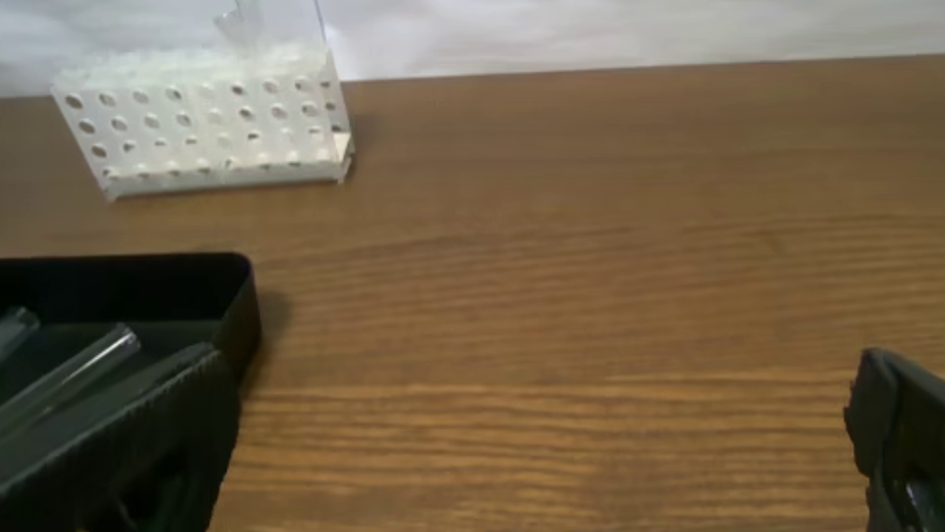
Input: What's the distance from my viewpoint to the rack at column 204, row 123 in mm?
Output: 450 millimeters
Input: Sideways distance, fingertips to the rack at column 204, row 123 in mm?
Output: left 246 millimeters
